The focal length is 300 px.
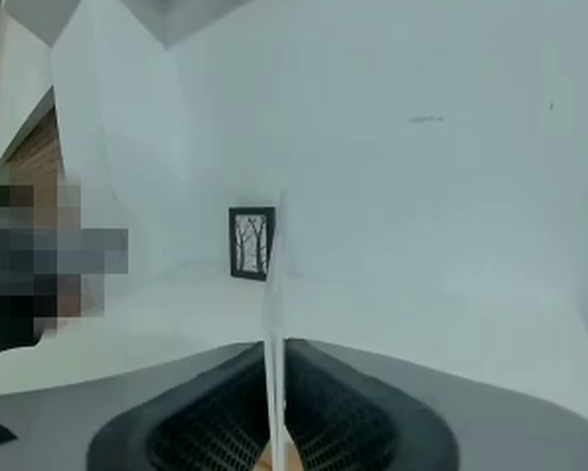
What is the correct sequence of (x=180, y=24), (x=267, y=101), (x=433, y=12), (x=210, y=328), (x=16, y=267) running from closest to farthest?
(x=16, y=267), (x=433, y=12), (x=210, y=328), (x=267, y=101), (x=180, y=24)

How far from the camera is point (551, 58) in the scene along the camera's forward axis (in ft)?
0.883

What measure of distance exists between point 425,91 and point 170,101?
0.590m

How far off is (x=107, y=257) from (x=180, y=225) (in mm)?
600

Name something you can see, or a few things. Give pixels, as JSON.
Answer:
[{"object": "card", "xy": [271, 324]}]

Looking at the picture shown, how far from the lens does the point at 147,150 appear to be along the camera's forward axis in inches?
24.94

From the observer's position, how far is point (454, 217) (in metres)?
0.409

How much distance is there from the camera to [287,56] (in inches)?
18.59

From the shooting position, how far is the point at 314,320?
46.8 cm

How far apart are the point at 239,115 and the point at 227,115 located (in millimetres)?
35

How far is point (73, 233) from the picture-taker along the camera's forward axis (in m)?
0.143

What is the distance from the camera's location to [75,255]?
145 millimetres

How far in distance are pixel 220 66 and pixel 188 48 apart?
124mm

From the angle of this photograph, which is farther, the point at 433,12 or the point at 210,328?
the point at 210,328

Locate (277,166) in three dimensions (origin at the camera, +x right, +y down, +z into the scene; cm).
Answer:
(-3.2, -13.2, 55.9)

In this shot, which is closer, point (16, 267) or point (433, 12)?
point (16, 267)

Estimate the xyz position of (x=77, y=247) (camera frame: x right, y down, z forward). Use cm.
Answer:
(-12.0, 0.9, 14.6)

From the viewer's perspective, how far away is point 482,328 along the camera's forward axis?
378mm
